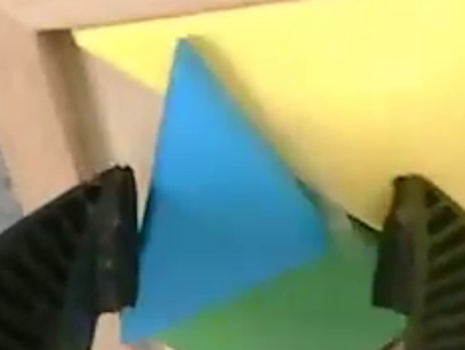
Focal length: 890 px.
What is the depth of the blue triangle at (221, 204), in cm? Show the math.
Real size ≈ 2.4 cm
Opposite edges: (149, 190), (324, 224)
Apparent size = √((324 − 149)² + (224 − 190)²) = 178 px
Distance from the camera = focal length × real size / apparent size = 890 × 2.4 / 178 = 12.0 cm
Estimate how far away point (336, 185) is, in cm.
12.5
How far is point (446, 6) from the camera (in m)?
0.112
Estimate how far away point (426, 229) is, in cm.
11.1
